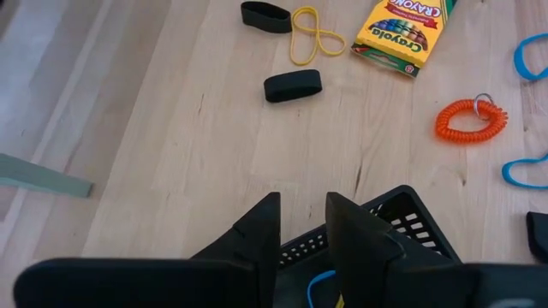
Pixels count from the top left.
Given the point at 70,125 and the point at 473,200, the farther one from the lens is the point at 70,125.
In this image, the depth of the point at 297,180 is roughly 0.252 m.
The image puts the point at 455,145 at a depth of 0.245 m.
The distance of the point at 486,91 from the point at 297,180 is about 0.196 m.
